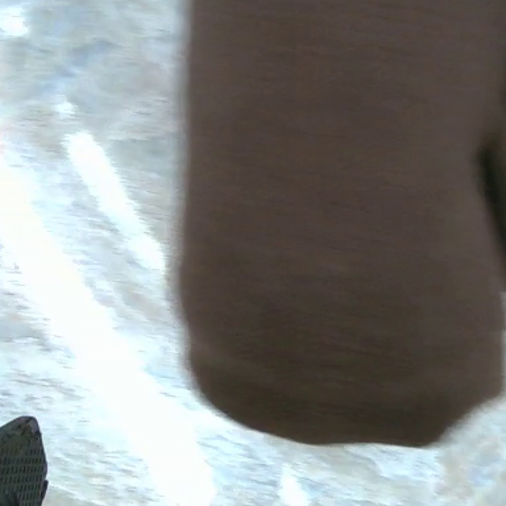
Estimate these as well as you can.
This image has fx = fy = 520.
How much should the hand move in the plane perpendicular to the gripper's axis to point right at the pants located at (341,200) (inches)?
Right by 0.4 in, then up by 1.6 in
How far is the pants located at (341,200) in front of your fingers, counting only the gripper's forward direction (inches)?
0.8 in
